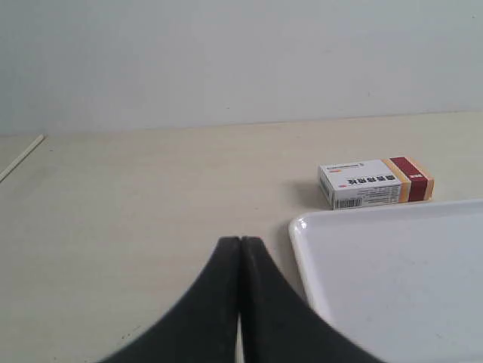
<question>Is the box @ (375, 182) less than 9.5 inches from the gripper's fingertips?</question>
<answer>no</answer>
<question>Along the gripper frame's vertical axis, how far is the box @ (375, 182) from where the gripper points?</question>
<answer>down 4.0 inches</answer>
